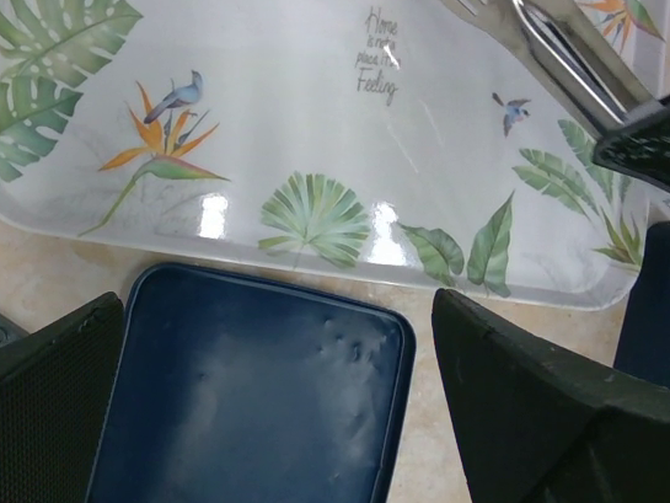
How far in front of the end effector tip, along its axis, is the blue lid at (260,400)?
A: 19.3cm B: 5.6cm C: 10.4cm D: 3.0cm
B
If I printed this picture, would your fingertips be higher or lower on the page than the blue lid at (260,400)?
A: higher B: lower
A
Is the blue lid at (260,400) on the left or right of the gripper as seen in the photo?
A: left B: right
A
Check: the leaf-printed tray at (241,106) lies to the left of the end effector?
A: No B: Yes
B
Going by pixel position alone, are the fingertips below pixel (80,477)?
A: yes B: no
B
